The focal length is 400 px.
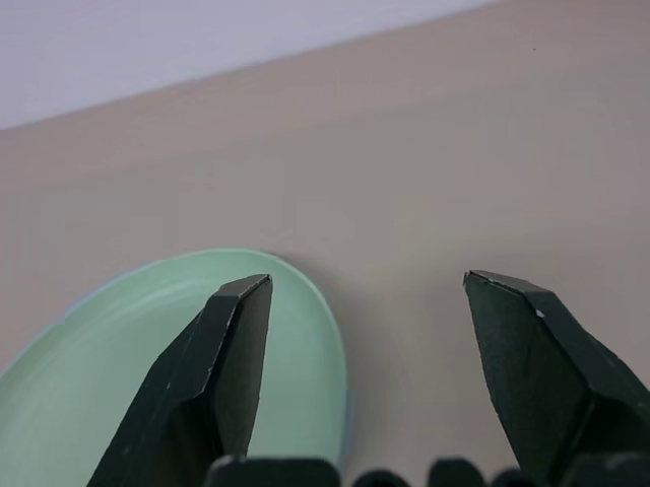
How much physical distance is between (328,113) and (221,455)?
350mm

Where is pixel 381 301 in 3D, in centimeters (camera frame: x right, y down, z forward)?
(3.3, 3.1, 21.1)

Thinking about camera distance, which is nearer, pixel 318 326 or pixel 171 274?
pixel 318 326

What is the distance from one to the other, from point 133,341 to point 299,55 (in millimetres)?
405

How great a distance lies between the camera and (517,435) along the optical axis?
0.08m

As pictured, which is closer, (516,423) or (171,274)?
(516,423)

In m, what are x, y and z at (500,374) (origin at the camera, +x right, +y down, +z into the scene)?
(0.038, 0.028, 0.083)

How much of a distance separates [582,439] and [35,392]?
0.28m

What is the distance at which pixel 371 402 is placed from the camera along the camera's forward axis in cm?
17.7

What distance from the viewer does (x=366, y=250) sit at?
0.24 metres

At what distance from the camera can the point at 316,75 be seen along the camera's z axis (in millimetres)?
443

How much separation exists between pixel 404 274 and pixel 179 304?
13.8cm

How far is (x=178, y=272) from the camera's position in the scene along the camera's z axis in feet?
0.86

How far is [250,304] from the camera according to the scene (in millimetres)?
81

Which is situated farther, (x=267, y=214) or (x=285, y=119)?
(x=285, y=119)

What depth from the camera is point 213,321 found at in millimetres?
73

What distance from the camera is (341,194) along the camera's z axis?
0.939 feet

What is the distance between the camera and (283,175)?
321 mm

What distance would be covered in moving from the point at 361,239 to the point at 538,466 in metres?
0.18

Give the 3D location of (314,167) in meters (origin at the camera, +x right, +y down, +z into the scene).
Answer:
(-0.004, -0.061, 0.319)

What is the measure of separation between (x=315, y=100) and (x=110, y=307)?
10.57 inches

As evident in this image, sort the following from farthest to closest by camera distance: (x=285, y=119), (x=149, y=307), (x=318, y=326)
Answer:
(x=285, y=119)
(x=149, y=307)
(x=318, y=326)

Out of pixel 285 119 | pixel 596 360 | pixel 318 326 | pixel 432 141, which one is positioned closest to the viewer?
pixel 596 360
